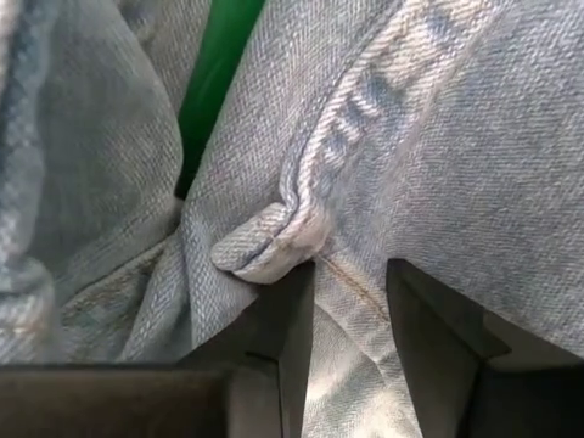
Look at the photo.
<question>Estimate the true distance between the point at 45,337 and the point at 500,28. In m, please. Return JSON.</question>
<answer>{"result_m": 0.118}</answer>
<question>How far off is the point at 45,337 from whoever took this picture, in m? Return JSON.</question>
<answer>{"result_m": 0.085}</answer>
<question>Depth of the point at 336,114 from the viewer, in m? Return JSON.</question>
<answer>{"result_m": 0.089}</answer>
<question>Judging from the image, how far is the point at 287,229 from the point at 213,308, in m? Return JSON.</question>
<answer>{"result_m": 0.027}</answer>
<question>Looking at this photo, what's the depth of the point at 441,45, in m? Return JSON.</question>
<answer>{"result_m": 0.084}</answer>
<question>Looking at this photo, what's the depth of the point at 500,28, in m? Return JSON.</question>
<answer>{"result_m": 0.083}</answer>
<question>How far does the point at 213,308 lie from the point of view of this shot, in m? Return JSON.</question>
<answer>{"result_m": 0.098}</answer>
